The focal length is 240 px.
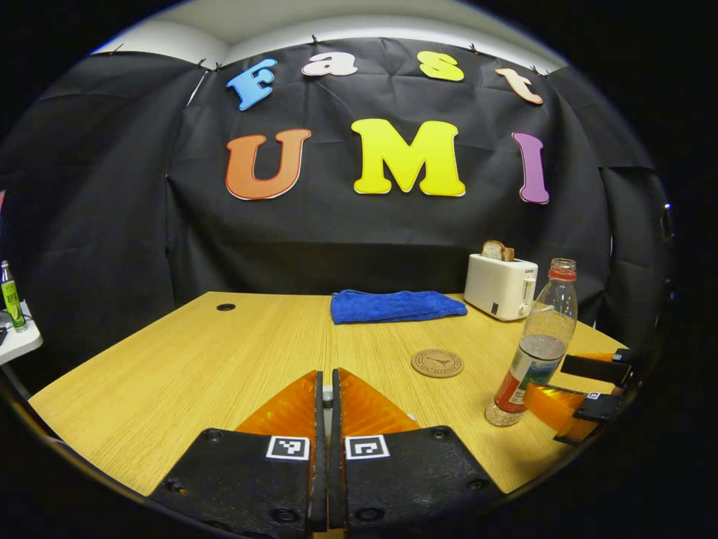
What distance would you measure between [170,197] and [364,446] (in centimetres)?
98.5

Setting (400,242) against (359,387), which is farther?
(400,242)

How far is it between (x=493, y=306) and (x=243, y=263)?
0.742m

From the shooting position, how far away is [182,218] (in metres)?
0.687

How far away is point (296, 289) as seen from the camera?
0.723 m

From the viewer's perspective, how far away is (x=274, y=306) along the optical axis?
599 mm

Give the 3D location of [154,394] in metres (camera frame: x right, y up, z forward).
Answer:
(-0.265, -0.192, 0.185)

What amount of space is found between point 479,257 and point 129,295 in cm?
109.0

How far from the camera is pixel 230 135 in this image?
65.4 centimetres

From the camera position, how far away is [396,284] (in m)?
0.713

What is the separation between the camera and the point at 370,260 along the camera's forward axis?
0.695 meters

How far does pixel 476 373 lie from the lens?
1.016ft

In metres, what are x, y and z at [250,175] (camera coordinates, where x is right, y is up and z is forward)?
(-0.348, 0.358, 0.674)

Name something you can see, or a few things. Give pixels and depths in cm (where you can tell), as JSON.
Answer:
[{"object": "white toaster", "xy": [501, 284], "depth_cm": 49.6}, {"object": "round coaster", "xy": [437, 363], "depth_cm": 34.5}, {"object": "folded blue towel", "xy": [396, 305], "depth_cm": 57.0}, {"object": "bottle", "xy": [538, 352]}]

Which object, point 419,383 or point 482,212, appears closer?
point 419,383

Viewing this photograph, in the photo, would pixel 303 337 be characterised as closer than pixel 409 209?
Yes

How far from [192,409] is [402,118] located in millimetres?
946

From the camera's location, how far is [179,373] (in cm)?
25.1
